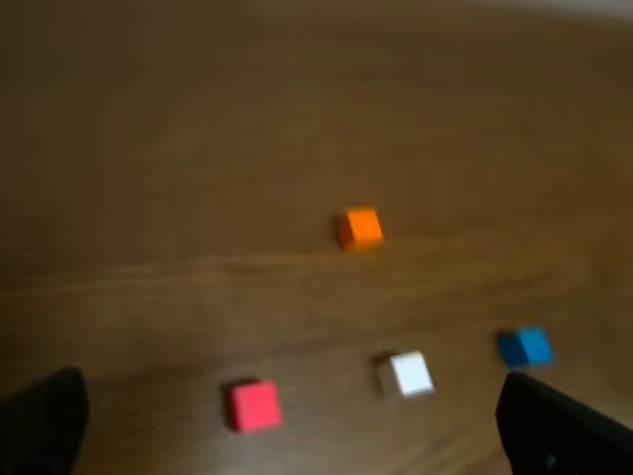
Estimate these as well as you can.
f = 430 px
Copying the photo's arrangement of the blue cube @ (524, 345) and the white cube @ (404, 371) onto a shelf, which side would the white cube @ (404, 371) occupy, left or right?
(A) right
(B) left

B

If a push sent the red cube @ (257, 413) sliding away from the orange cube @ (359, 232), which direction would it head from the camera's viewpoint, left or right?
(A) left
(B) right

A

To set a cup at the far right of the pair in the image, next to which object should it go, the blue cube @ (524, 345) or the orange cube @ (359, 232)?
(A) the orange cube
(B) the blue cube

B

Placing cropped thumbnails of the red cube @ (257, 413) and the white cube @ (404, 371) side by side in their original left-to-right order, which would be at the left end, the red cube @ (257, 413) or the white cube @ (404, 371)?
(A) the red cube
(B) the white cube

A

